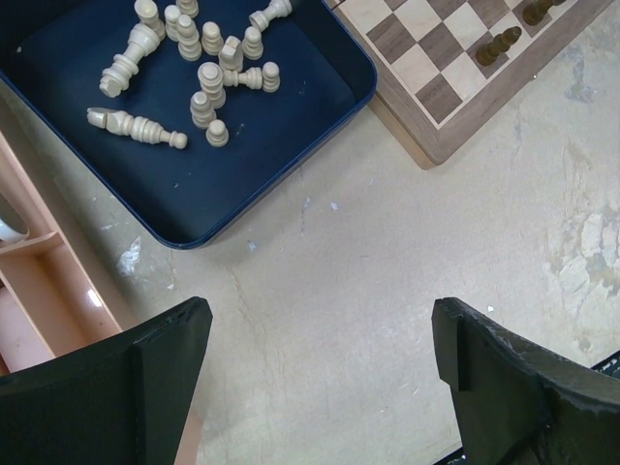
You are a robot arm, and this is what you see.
forward fingertip travel left to the dark brown pawn at <488, 52>: 25 centimetres
the board at <443, 92> separation from fingertips: 25 centimetres
hand lateral shift for the dark brown pawn at <488, 52>: 12 centimetres to the right
